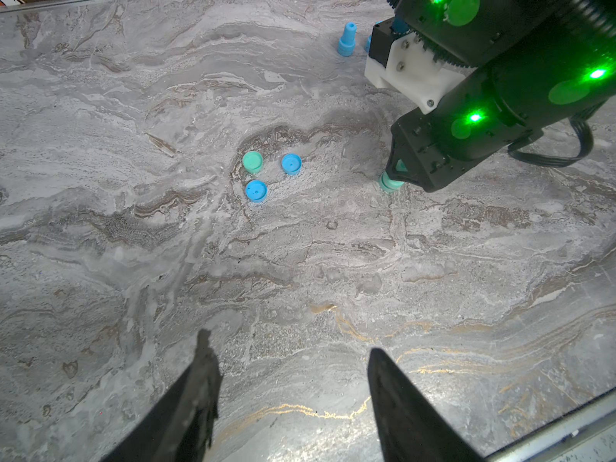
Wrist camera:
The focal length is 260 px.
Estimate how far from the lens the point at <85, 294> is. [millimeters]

264 mm.

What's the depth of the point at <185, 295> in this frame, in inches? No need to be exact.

11 in.

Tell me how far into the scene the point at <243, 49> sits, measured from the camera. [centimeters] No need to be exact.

39 cm.

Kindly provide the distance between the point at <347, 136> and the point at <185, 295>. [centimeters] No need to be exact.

28 cm.

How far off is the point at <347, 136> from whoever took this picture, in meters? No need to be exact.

0.36 m.

